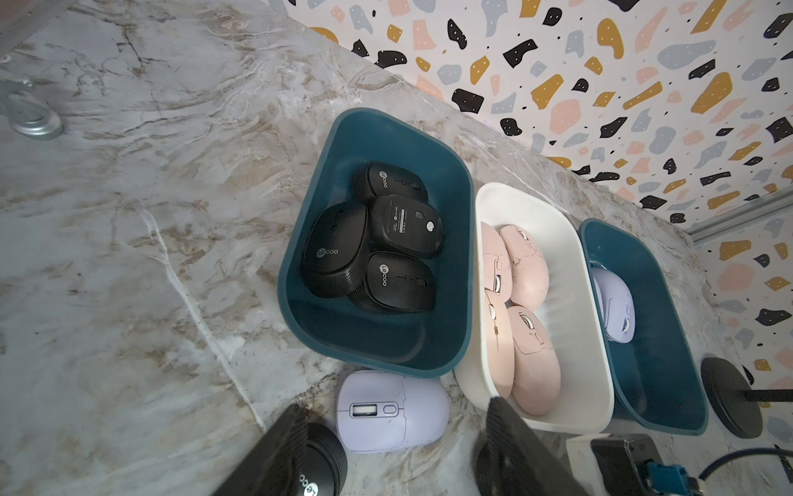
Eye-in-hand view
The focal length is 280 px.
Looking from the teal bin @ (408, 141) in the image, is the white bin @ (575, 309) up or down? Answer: down
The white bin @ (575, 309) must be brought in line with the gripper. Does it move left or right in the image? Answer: left
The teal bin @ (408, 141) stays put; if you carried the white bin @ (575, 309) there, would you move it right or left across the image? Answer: left
